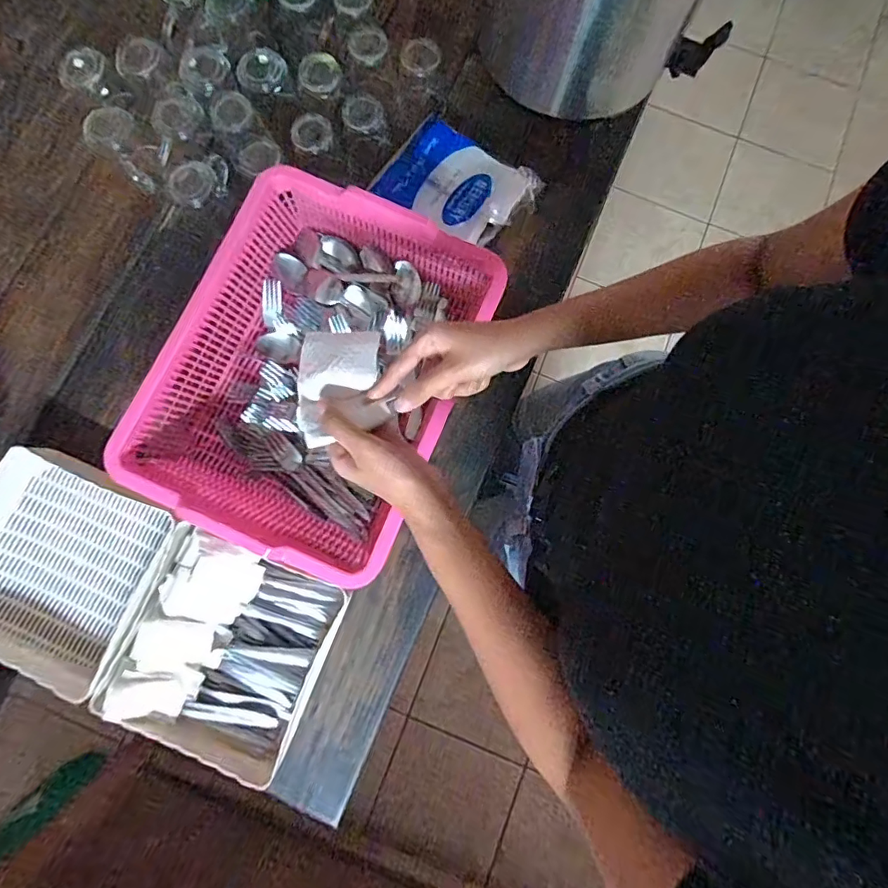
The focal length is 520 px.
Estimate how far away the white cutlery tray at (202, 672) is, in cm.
57.5
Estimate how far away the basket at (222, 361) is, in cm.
60.4
